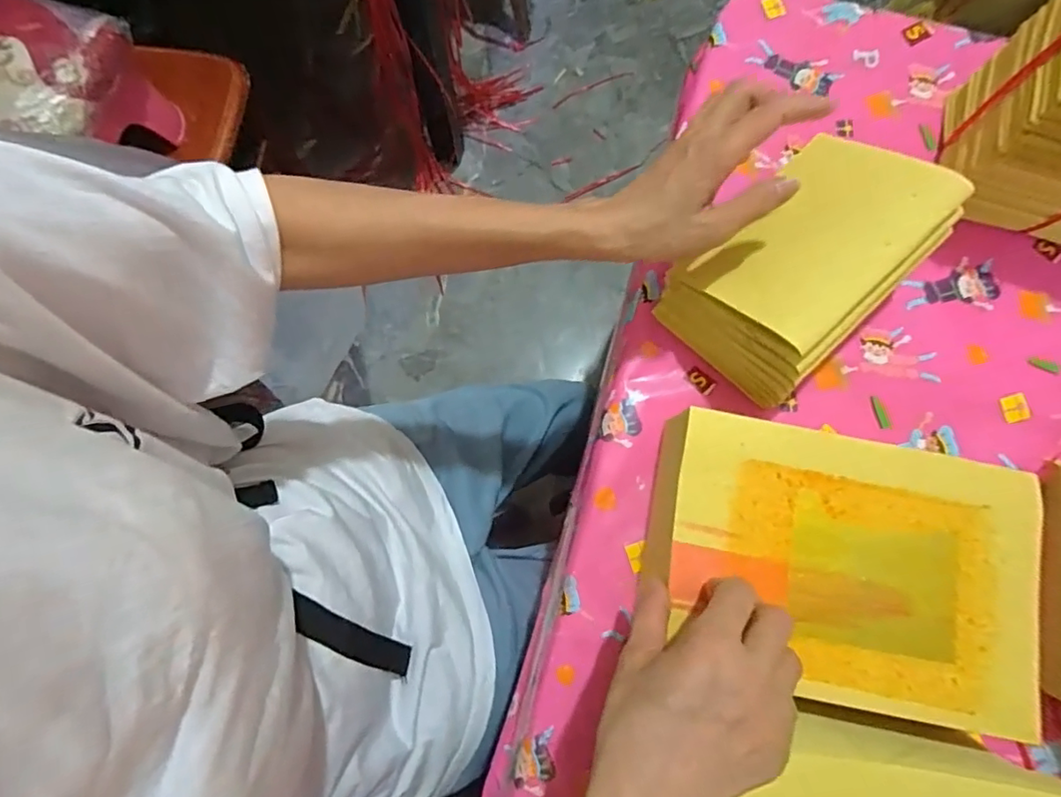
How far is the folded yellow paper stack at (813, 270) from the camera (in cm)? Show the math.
Edges: (912, 157), (708, 365)
Real span ≈ 20.5 cm
Span in the image = sqrt((912 - 708)^2 + (365 - 157)^2) = 291 px
Focal length ≈ 560 px
Distance from the camera = focal length * real span / span in the image = 560 * 20.5 / 291 = 39.5 cm
